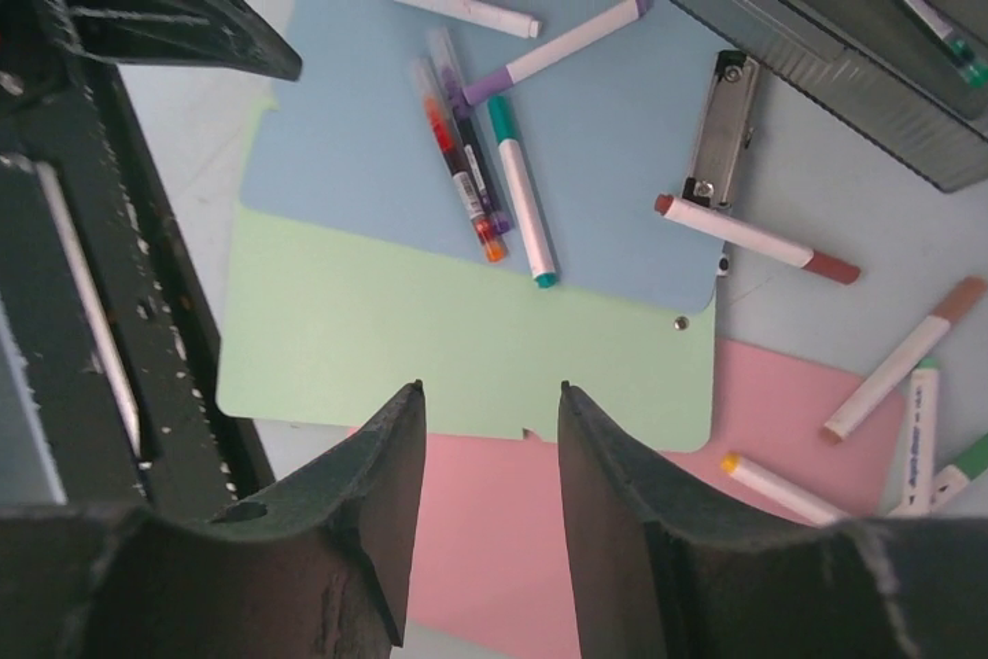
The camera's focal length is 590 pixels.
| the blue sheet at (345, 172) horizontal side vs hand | Left. |
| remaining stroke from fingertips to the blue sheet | 9.5 inches. |
